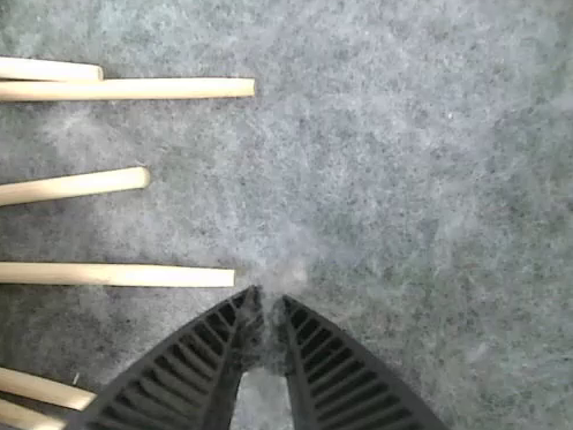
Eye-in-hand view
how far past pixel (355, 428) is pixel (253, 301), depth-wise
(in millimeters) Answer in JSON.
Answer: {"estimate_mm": 43}
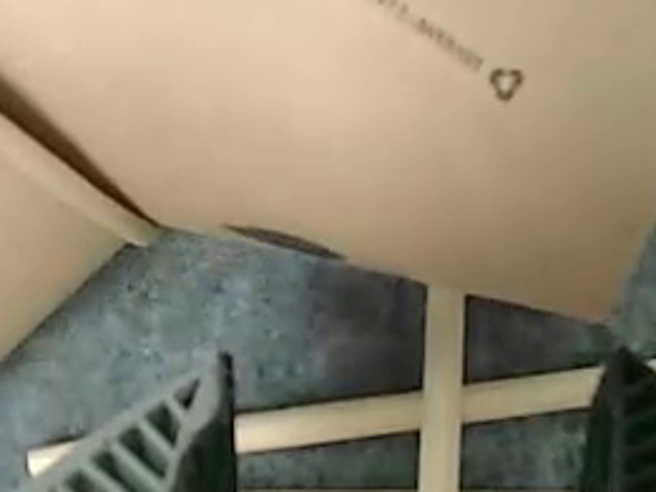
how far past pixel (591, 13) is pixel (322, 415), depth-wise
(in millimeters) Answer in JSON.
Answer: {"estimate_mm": 62}
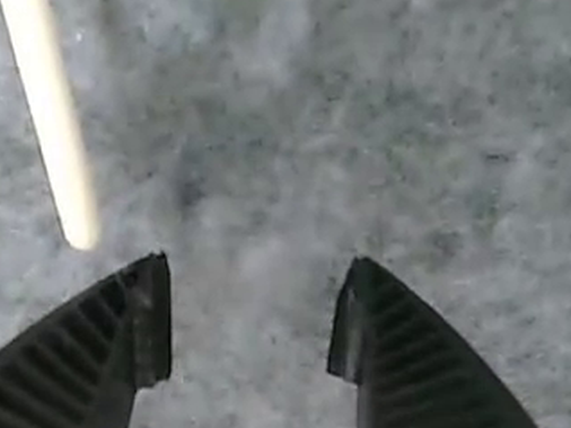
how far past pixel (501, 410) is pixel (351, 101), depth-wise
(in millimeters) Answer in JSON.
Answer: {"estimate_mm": 21}
